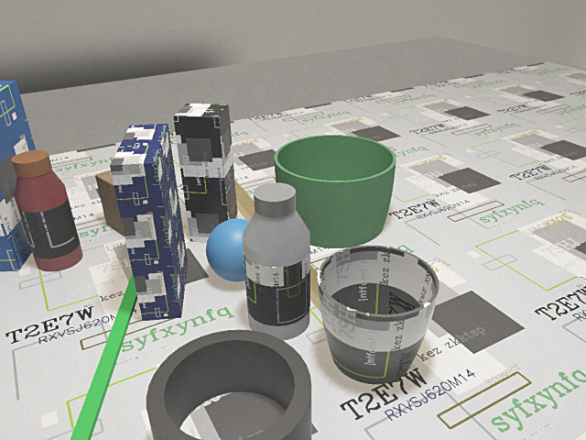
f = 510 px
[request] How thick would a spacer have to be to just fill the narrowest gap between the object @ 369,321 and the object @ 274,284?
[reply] 15 mm
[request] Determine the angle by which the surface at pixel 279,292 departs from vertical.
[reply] 0°
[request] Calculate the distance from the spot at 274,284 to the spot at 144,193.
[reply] 114 mm
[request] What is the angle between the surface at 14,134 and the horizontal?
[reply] 90°
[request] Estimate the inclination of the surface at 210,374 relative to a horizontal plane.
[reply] 90°
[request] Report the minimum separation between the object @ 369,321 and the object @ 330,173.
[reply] 99 mm
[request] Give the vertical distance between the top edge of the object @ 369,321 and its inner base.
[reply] 68 mm
